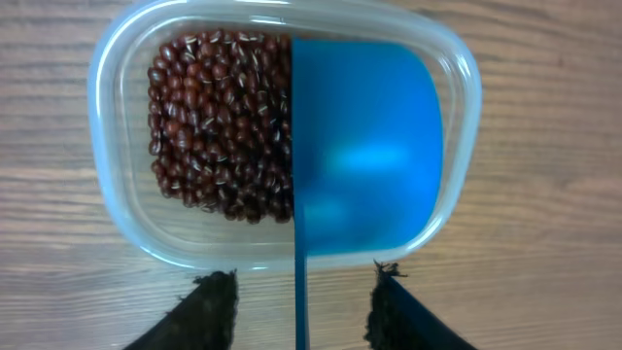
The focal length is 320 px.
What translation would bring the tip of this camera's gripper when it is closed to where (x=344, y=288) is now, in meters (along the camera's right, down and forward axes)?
(0.030, 0.060, 0.165)

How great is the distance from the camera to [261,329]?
0.847ft

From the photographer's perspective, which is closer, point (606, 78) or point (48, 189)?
point (48, 189)

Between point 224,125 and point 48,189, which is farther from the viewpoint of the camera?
point 48,189

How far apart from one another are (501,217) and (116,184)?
0.956 feet

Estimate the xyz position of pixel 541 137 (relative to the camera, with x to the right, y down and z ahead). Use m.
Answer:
(0.182, -0.028, 0.243)

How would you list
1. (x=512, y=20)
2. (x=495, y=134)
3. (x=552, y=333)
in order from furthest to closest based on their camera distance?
(x=552, y=333)
(x=495, y=134)
(x=512, y=20)

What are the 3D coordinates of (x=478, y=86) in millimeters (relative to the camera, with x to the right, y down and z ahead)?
(116, -60, 214)

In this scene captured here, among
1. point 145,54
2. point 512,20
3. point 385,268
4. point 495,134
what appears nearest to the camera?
point 145,54

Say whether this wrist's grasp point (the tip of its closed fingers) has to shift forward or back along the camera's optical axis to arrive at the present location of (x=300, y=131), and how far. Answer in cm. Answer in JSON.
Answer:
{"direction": "forward", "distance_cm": 4.3}

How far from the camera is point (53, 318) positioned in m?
0.217

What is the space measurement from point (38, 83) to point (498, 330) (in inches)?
16.85

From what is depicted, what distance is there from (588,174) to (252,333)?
1.034 feet

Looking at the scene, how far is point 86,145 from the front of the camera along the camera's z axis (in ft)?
0.593

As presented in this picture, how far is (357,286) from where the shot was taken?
0.262m

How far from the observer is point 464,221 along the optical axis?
0.259 meters

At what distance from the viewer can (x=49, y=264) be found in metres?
0.202

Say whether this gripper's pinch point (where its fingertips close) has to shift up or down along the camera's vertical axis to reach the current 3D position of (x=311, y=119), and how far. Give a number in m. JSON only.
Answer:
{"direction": "up", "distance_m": 0.059}

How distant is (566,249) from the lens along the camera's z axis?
0.297 metres

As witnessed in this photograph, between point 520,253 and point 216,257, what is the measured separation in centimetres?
26.8

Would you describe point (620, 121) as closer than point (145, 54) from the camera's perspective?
No

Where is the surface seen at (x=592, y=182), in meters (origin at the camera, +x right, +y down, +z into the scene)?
(0.247, 0.008, 0.272)

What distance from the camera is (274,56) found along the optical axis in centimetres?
13.8

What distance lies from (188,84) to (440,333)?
5.11 inches

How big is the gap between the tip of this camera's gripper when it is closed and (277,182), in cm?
7.2

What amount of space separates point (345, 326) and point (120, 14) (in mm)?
277

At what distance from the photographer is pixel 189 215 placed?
209 mm
